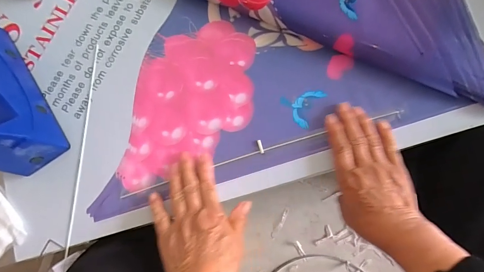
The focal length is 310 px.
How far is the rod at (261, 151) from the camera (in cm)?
39.0
